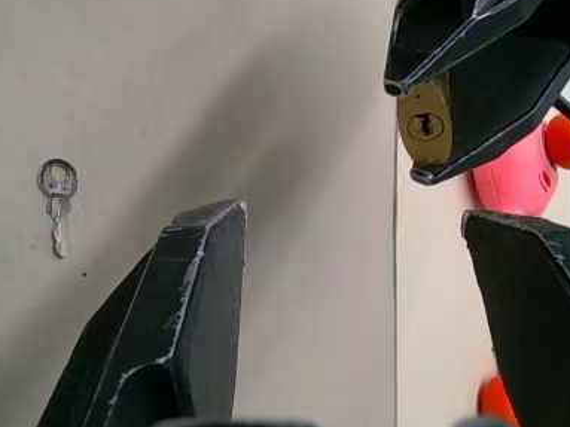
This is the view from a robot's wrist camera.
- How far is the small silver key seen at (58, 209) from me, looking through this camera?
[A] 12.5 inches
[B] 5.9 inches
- [B] 5.9 inches
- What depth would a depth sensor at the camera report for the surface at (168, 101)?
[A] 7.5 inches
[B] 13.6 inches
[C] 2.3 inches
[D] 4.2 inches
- [A] 7.5 inches
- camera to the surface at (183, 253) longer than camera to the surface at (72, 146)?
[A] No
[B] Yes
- [A] No
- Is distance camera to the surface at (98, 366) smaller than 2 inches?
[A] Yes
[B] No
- [B] No
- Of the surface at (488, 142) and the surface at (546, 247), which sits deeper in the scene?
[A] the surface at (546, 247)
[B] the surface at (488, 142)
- [B] the surface at (488, 142)
